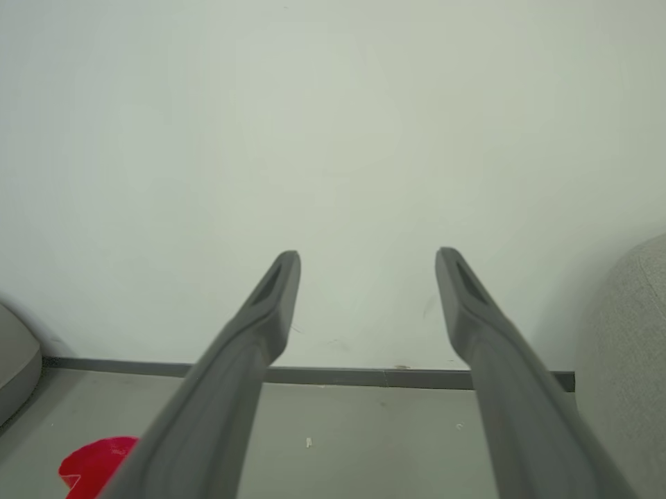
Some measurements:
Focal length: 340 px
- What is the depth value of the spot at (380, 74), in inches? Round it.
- 13 inches.
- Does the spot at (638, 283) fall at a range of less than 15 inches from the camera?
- Yep.
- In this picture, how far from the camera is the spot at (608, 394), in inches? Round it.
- 11 inches.
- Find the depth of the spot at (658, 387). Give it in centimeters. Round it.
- 22 centimeters.
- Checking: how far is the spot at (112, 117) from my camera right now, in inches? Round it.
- 18 inches.
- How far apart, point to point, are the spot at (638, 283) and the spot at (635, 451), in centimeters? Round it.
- 13 centimeters.
